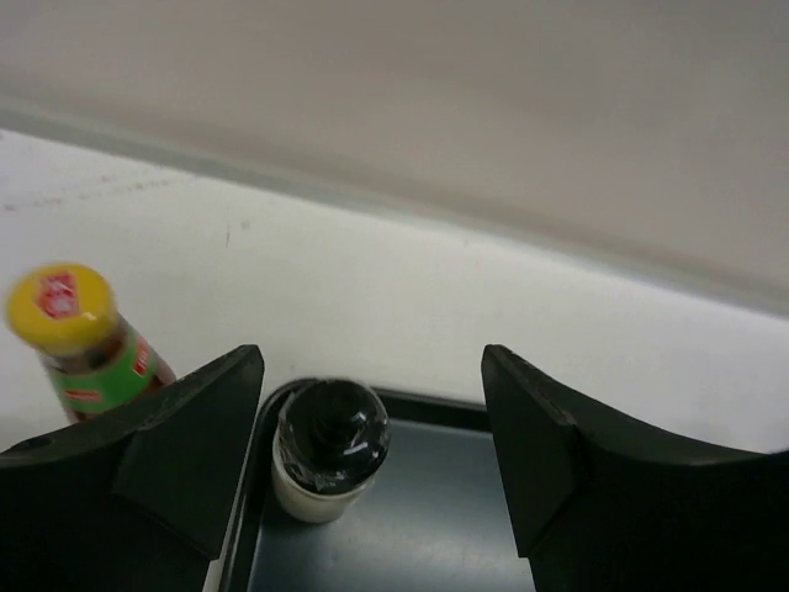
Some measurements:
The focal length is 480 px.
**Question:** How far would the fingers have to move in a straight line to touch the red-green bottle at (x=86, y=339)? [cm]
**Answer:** 10.5cm

